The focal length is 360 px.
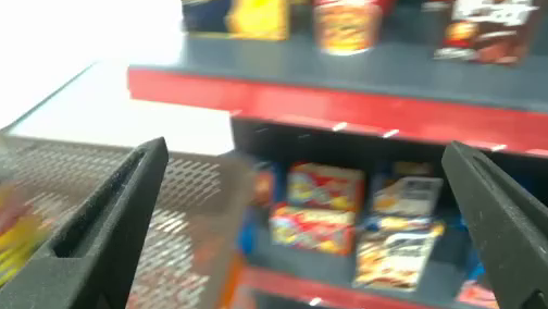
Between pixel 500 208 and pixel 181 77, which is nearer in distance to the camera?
pixel 500 208

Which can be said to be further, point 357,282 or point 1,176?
point 357,282

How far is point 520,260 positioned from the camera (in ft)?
0.276

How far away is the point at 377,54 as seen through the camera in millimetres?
458

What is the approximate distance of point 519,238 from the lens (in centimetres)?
8.5

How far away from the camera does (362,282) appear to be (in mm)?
677

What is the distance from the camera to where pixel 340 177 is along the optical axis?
0.759 meters

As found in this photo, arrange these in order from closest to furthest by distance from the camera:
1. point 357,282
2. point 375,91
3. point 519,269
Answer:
point 519,269 < point 375,91 < point 357,282

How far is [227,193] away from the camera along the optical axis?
412 millimetres

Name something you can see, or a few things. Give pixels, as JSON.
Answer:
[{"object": "basket", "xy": [175, 256]}]

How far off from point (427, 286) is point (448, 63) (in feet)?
1.465

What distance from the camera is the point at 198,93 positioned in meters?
0.451

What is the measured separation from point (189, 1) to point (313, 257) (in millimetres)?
521

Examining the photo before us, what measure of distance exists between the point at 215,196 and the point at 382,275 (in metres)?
0.401

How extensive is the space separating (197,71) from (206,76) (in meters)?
0.012

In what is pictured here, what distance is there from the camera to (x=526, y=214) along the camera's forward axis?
0.090 m

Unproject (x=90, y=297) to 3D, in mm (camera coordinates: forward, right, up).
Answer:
(74, -39, -30)

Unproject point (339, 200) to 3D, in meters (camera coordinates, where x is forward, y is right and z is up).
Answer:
(0.799, 0.147, -0.104)
